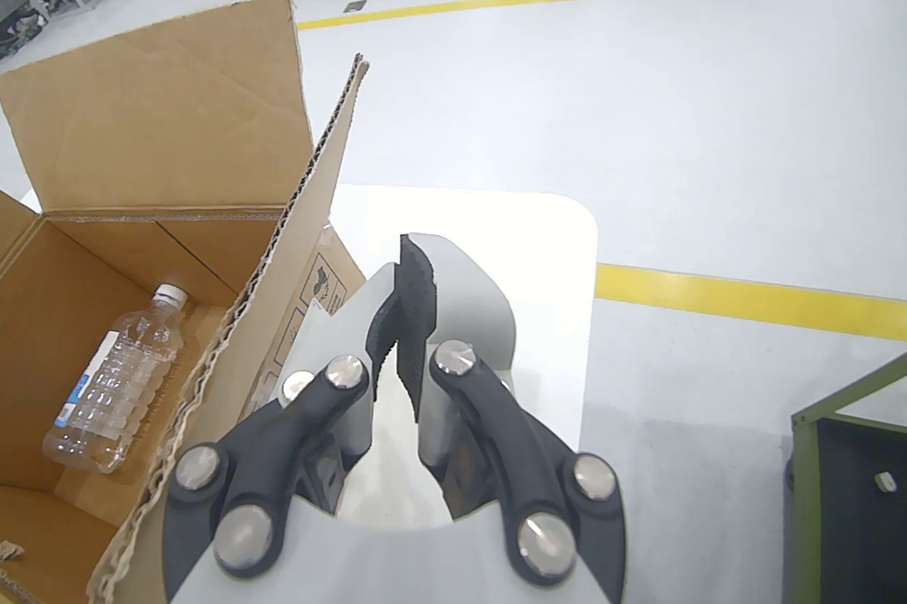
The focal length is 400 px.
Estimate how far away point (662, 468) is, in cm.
74.3
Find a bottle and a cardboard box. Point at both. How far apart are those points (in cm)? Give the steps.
Bottle: pixel (97, 423), depth: about 35.1 cm
Cardboard box: pixel (164, 147), depth: about 28.1 cm
Gap in the image plane: about 24.6 cm
Depth gap = 35.1 - 28.1 = 7.0 cm
Distance = sqrt(gap in the image plane^2 + depth gap^2) = sqrt(24.6^2 + 7.0^2) = 25.6 cm
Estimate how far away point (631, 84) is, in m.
1.319
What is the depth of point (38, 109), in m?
0.311
